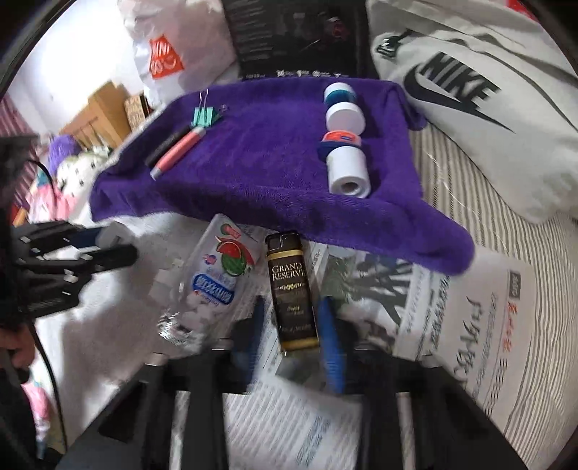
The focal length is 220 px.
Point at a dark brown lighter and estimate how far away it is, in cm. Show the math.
Position in the image: (288, 274)
Endpoints: (272, 294), (309, 288)
Size in the image = √((309 - 272)² + (294 - 288)²) = 37 px
Physical size ≈ 2.2 cm
Depth = focal length · physical size / size in the image = 220 · 2.2 / 37 = 13.1 cm
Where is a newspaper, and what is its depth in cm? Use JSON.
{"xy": [416, 312], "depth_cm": 11.7}
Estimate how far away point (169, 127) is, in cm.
26.6
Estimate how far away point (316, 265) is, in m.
0.14
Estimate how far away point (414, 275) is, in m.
0.13
